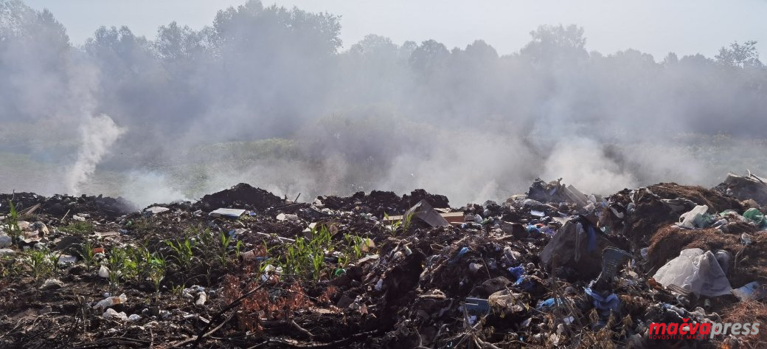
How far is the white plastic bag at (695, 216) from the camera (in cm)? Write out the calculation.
Edges: (679, 218), (708, 218)
Physical span ≈ 31.1 cm
Span in pixels = 708 - 679 = 29 px
Focal length ≈ 450 px
Distance = focal length · physical span / span in pixels = 450 · 31.1 / 29 = 482.6 cm
